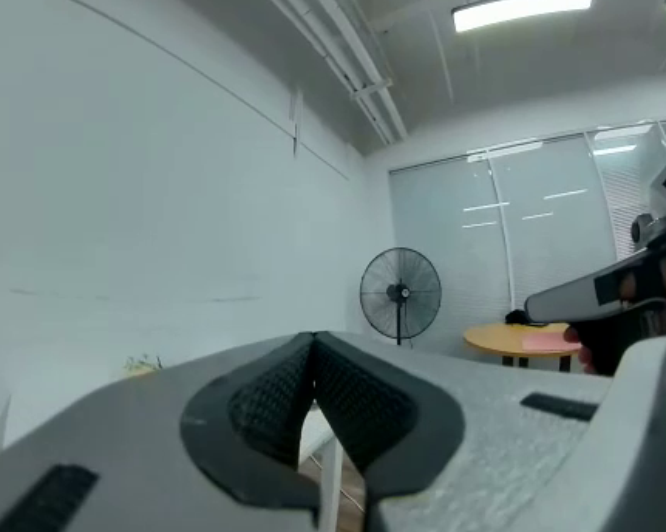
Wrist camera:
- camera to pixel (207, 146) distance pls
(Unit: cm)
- Close to 93.4 cm.
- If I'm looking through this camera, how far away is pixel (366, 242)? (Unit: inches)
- 103.2 in, roughly.
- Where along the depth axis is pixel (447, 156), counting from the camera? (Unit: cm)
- Around 229.3 cm.
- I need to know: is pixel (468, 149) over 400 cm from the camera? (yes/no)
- No
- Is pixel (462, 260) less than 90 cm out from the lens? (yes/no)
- No
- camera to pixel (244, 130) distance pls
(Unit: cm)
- The depth is 113.6 cm.
